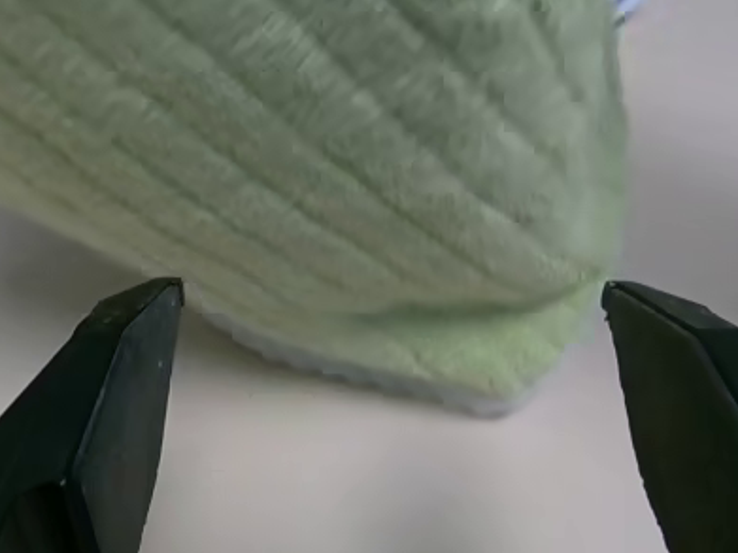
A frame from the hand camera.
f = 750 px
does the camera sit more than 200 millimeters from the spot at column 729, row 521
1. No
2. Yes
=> 1
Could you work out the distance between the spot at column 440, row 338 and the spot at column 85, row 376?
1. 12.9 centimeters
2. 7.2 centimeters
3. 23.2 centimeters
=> 1
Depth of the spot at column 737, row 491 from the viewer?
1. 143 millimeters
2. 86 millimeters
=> 2
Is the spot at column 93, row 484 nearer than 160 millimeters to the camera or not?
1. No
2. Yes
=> 2
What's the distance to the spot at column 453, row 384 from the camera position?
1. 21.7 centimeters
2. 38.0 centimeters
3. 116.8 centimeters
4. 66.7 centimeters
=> 1
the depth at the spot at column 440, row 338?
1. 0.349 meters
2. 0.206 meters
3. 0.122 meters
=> 2
